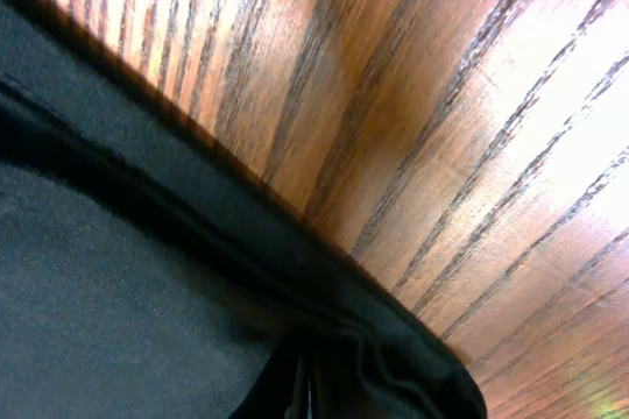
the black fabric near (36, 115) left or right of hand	left
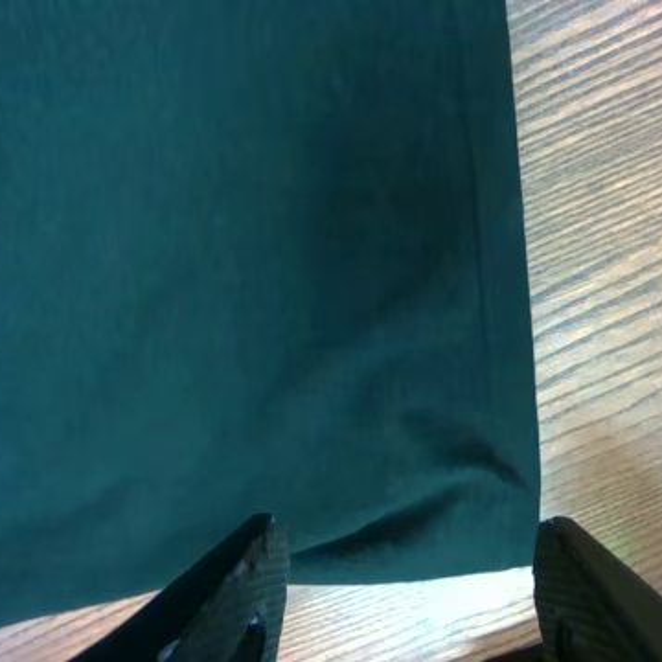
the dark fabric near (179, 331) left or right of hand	left
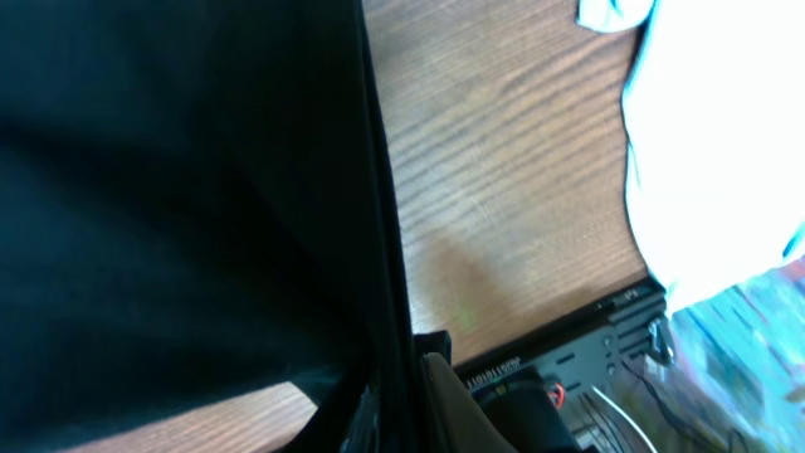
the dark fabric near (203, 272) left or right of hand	left
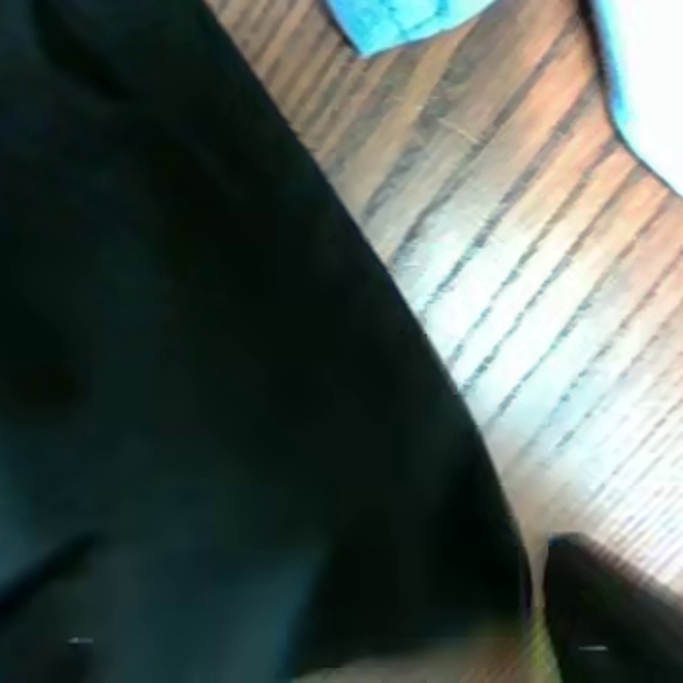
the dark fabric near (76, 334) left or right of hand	left
